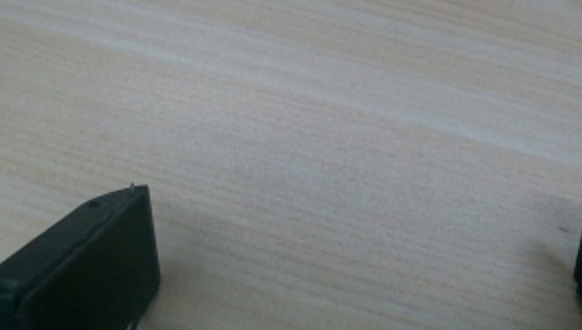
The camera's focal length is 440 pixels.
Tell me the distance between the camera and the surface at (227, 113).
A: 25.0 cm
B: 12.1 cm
B
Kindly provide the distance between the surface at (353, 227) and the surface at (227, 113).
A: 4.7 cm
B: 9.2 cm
A
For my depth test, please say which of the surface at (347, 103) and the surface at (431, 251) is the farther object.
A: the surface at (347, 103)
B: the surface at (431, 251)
A
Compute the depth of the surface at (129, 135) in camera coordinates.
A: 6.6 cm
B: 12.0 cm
B
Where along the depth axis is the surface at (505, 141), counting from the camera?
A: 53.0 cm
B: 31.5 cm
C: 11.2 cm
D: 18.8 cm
C
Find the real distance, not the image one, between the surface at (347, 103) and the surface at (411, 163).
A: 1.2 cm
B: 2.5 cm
B
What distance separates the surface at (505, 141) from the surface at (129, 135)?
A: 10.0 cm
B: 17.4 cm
A
